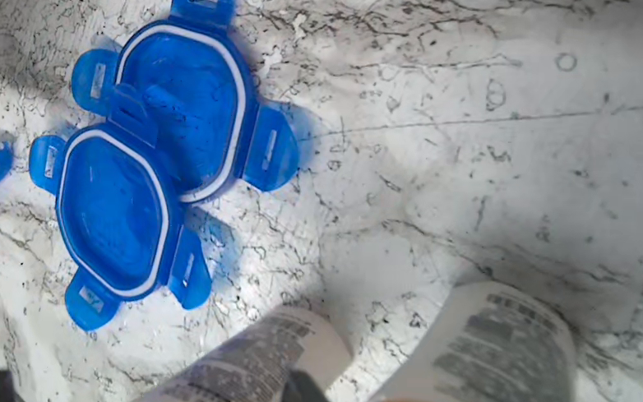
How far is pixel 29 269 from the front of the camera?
1.044 ft

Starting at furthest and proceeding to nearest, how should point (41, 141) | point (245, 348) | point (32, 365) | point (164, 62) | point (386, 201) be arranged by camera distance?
point (32, 365), point (41, 141), point (164, 62), point (386, 201), point (245, 348)

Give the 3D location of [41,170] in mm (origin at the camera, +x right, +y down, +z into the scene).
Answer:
(-159, -13, 291)

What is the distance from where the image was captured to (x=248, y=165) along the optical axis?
0.25m

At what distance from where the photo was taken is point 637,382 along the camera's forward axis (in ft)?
0.72

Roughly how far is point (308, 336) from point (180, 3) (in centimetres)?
14.8

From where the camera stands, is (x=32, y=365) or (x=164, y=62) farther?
(x=32, y=365)

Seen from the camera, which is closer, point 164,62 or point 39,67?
point 164,62

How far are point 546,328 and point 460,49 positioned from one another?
88 mm

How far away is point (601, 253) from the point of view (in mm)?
216

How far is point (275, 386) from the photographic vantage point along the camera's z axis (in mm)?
192

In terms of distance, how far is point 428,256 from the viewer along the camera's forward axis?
0.769 ft

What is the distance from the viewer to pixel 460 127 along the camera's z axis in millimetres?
223

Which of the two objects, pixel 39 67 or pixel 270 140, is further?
pixel 39 67

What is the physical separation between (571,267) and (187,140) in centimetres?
15.5

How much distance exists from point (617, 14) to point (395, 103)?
71 mm

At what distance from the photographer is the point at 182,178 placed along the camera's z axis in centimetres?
26.8

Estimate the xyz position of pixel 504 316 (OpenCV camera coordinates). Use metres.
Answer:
(0.049, 0.029, 0.192)

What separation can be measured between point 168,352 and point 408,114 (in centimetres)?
16.1

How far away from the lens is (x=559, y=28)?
20.9cm

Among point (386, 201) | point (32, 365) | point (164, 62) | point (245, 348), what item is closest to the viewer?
point (245, 348)

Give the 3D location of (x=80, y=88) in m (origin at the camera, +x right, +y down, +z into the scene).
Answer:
(-0.127, -0.054, 0.272)

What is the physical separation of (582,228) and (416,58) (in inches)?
2.87
